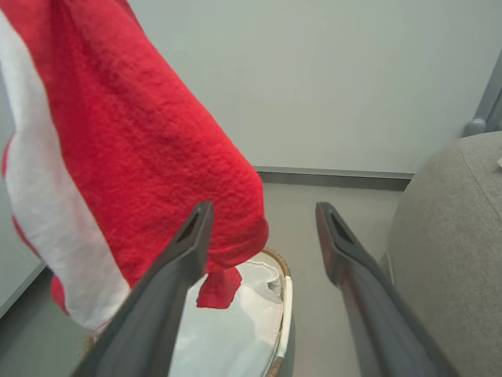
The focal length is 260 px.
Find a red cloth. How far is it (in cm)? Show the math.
Pixel: (154, 160)
Endpoints: (67, 172), (199, 102)
Size in the image = sqrt((199 - 67)^2 + (172 - 102)^2) = 149 px
Actual size: about 7.3 cm
Distance = focal length * actual size / size in the image = 260 * 7.3 / 149 = 12.7 cm
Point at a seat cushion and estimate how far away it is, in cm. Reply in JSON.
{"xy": [489, 247], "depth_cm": 22.7}
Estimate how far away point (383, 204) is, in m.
0.69
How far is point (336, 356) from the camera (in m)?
0.44
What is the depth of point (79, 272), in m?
0.13
